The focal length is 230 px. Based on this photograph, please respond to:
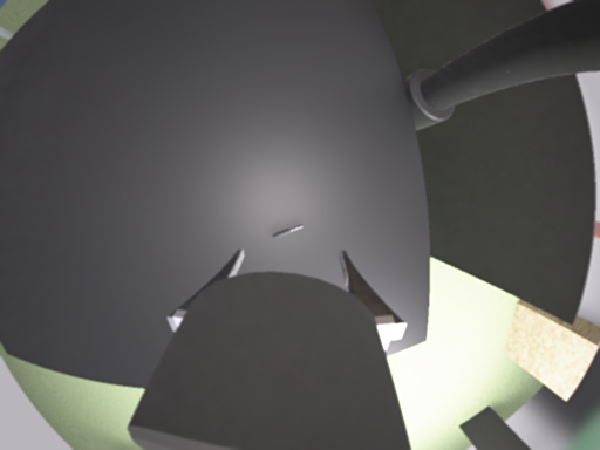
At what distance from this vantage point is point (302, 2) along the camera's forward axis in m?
0.26

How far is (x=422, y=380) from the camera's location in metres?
1.29

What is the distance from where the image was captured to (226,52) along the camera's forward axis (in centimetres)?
26.0

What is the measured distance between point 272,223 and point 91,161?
1.024 feet

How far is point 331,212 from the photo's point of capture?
0.31 metres

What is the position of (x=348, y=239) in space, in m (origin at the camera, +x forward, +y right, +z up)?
(0.317, 0.067, -0.020)

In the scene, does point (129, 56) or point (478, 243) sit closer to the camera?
point (129, 56)

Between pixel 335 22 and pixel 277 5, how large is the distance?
98 millimetres

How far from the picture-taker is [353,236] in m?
0.32

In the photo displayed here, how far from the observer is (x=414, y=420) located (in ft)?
4.57

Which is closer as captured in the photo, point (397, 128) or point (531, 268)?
point (397, 128)

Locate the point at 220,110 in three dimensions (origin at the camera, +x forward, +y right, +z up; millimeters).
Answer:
(273, -105, 152)

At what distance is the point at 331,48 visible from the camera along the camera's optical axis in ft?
0.90

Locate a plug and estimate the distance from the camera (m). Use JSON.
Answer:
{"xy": [286, 232], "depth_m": 0.299}

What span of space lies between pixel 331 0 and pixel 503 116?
1.411ft

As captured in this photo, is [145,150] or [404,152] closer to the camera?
[145,150]

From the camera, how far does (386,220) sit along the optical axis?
319 mm

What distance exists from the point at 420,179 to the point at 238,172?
262 millimetres
